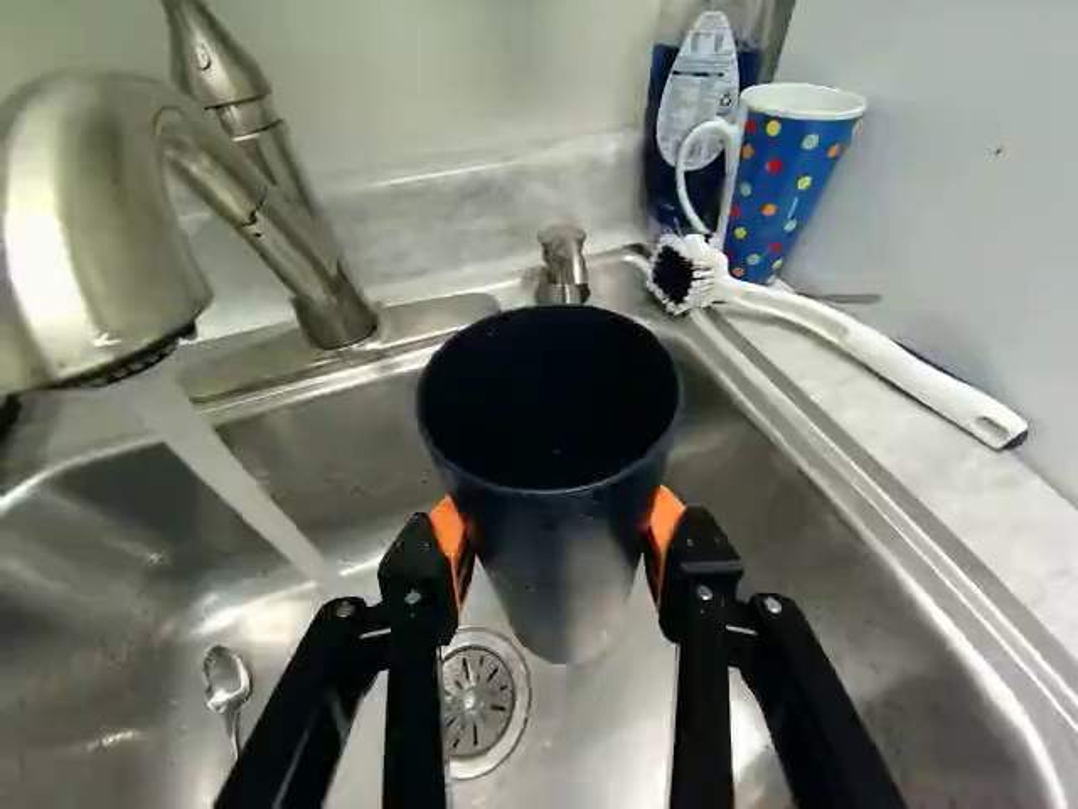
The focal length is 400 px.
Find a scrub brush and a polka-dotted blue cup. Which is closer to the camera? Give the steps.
Scrub brush: at (691, 278), depth ≈ 32.7 cm
Polka-dotted blue cup: at (792, 133), depth ≈ 27.8 cm
Comparison: 27.8 < 32.7
Closer to the camera: polka-dotted blue cup
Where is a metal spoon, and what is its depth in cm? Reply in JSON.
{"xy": [226, 675], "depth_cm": 35.1}
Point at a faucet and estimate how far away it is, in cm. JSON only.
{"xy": [103, 285], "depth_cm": 8.5}
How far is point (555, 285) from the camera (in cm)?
36.9
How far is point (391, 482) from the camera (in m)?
0.392
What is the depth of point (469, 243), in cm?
40.0
